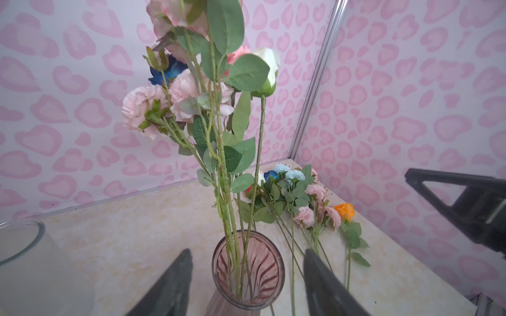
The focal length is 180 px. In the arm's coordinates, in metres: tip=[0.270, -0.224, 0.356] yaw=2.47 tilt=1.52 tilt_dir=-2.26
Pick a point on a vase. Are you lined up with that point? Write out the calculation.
Vase: at (266, 265)
Spot straight below the gripper: below the image
Offset right in the image ≈ 0.058 m
Offset up in the image ≈ 0.094 m
Image right, in the arm's axes = (cos(yaw), sin(yaw)) = (cos(2.47), sin(2.47)) = (-0.783, 0.622)
Image up, in the arm's axes = (-sin(yaw), cos(yaw)) = (-0.622, -0.783)
Move = offset right × image right + offset up × image up = 0.058 × (-0.783, 0.622) + 0.094 × (-0.622, -0.783) = (-0.104, -0.038) m
New position = tip + move = (0.270, -0.224) + (-0.104, -0.038) = (0.166, -0.262) m
Length of the move = √((-0.104)² + (-0.038)²) = 0.111 m
Lined up (within 0.02 m)? 0.111 ≥ 0.02, so no
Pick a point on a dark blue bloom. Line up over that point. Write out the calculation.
Dark blue bloom: at (176, 67)
Spot straight below the gripper: below the image
Offset right in the image ≈ -0.111 m
Offset up in the image ≈ 0.243 m
Image right, in the arm's axes = (cos(yaw), sin(yaw)) = (cos(2.47), sin(2.47)) = (-0.783, 0.622)
Image up, in the arm's axes = (-sin(yaw), cos(yaw)) = (-0.622, -0.783)
Move = offset right × image right + offset up × image up = -0.111 × (-0.783, 0.622) + 0.243 × (-0.622, -0.783) = (-0.064, -0.259) m
New position = tip + move = (0.270, -0.224) + (-0.064, -0.259) = (0.206, -0.483) m
Length of the move = √((-0.064)² + (-0.259)²) = 0.267 m
Lined up before the move (within 0.02 m)? 0.267 ≥ 0.02, so no
